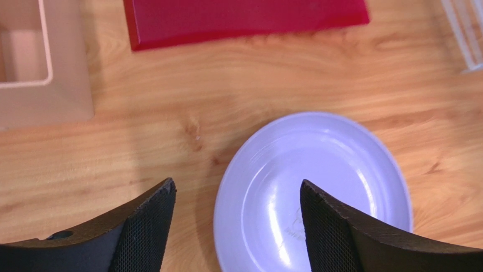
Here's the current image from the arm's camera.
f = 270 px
Suppose a sheet of paper hides the photo's left half. Would most of the peach box at [28, 71] be hidden?
yes

Would tapping the peach box at [28, 71] from the right move it closer to the middle of the image?
no

